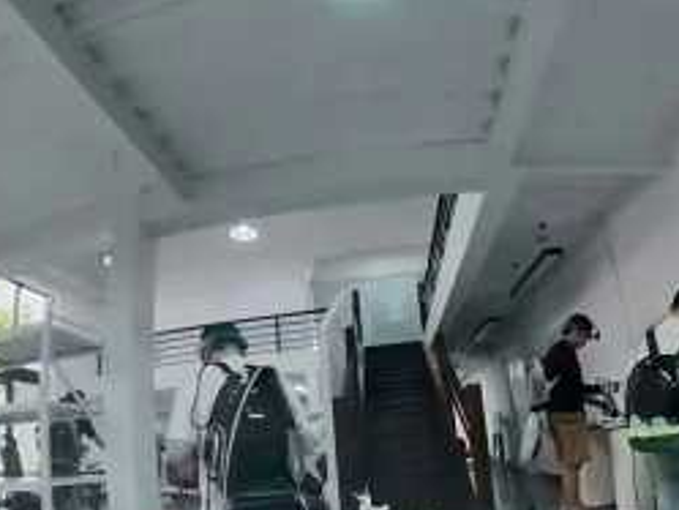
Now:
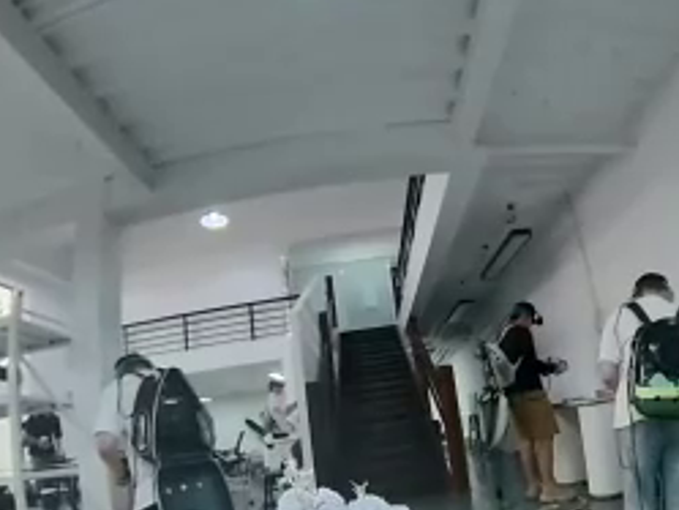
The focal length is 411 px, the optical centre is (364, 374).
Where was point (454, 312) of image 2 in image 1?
[480, 330]
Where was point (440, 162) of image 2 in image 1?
[475, 180]
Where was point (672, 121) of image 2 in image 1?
out of view
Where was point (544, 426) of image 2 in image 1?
[573, 449]
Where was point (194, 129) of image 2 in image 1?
[232, 142]
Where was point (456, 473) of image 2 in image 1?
[481, 492]
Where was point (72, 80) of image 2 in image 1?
[113, 90]
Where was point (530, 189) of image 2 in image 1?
[563, 208]
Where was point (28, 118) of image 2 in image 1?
[67, 126]
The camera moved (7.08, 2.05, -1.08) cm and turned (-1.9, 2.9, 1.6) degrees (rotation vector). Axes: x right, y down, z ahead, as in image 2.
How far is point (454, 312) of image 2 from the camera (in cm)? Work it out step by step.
Match in image 1: (480, 330)
Lens distortion: small
Corrected for the turn = (480, 330) rotated by (1.9, -2.9, -1.6) degrees = (457, 314)
Shift in x = 457 - 454 = 3 px, too small to triangulate
Depth by eye: about 537.7 cm
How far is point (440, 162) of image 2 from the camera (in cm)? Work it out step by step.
Match in image 1: (475, 180)
Lens distortion: too large to triangulate
Depth by eye: about 250.4 cm
